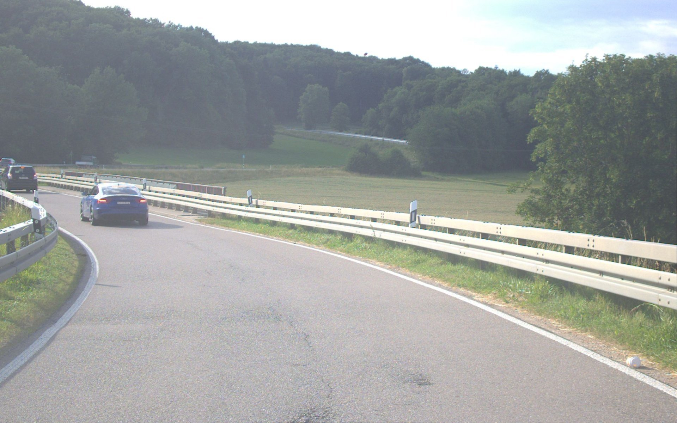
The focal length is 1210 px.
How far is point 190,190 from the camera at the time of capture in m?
47.8

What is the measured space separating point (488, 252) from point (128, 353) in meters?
7.61

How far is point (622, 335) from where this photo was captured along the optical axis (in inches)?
452

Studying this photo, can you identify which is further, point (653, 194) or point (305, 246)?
point (653, 194)

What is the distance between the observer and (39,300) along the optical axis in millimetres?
15819

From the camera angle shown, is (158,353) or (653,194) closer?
(158,353)

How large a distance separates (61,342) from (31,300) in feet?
12.5

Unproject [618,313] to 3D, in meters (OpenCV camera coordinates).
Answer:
(2.93, 1.10, 12.58)

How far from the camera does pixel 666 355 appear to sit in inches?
402

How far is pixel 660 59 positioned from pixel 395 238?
3255cm

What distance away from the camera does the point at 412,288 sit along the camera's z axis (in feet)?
58.0

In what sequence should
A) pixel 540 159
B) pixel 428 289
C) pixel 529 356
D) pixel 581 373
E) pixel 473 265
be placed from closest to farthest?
pixel 581 373, pixel 529 356, pixel 428 289, pixel 473 265, pixel 540 159

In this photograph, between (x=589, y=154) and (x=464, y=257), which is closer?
(x=464, y=257)

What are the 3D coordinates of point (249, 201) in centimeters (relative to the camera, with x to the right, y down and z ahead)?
(-289, -20, 3999)

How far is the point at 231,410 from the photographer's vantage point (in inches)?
333

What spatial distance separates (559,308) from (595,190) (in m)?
41.1

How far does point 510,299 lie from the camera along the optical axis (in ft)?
50.2

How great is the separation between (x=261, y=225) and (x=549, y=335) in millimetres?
25631

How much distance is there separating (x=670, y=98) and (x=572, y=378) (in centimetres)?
4430

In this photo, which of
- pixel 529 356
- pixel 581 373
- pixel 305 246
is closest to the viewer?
pixel 581 373

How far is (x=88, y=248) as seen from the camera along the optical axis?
2904 cm

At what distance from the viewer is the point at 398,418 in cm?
804

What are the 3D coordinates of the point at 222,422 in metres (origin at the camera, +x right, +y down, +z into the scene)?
(-0.75, 1.42, 8.00)
